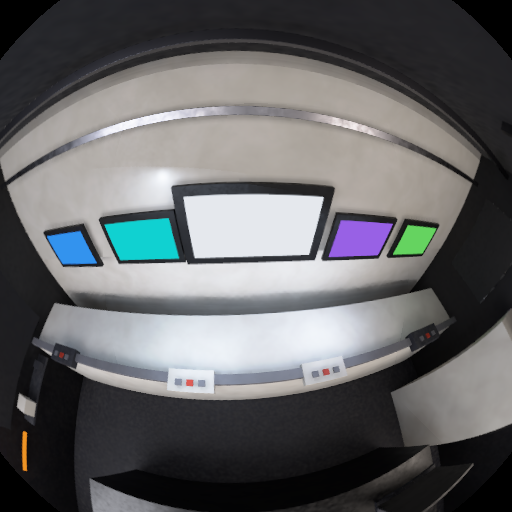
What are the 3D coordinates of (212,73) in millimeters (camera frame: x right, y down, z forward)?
(-218, -914, 651)

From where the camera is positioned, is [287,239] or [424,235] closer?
[287,239]

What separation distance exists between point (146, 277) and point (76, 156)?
1.285m

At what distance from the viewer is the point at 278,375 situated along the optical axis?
4.009 ft

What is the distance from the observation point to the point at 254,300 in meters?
2.080

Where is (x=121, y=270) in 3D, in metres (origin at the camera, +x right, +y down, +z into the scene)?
(-1.342, 0.145, 1.616)

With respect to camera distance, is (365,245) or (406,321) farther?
(406,321)

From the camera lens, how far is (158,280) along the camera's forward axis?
1.749 m

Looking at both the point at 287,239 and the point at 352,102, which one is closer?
the point at 352,102

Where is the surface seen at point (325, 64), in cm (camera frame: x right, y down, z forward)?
(40.9, -112.8, 69.1)

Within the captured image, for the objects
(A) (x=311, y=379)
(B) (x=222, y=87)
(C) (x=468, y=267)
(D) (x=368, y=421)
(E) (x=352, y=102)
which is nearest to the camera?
(B) (x=222, y=87)

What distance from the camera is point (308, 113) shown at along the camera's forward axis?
2.628 ft

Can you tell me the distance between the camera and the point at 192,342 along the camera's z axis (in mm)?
1431

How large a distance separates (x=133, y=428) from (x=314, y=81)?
12.197 feet

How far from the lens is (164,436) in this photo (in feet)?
4.742

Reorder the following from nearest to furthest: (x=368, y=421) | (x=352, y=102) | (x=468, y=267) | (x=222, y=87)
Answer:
(x=222, y=87) → (x=352, y=102) → (x=468, y=267) → (x=368, y=421)

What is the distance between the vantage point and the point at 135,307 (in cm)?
203.9

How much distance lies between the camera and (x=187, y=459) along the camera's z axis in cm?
126.4

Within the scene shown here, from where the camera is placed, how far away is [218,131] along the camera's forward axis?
87.7 centimetres

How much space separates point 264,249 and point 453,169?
74.78 inches

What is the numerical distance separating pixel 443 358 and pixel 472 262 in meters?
1.410

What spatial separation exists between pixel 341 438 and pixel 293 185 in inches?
112.61

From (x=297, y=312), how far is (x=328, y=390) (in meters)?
1.444
